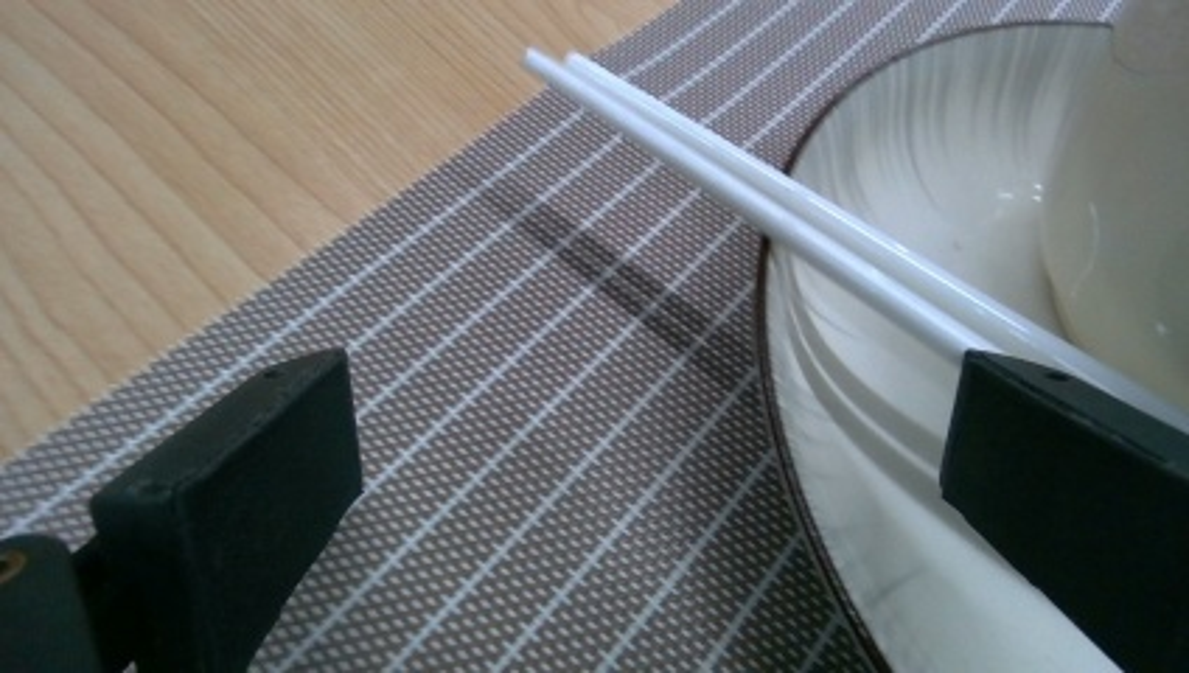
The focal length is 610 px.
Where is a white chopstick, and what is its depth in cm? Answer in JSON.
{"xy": [952, 315], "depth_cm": 8.5}
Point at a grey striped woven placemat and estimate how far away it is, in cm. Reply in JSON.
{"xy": [570, 539], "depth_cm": 11.0}
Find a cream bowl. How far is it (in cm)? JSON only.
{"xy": [926, 152], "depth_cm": 14.0}
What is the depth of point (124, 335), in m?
0.123
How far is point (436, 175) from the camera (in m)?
0.148
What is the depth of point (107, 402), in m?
0.116
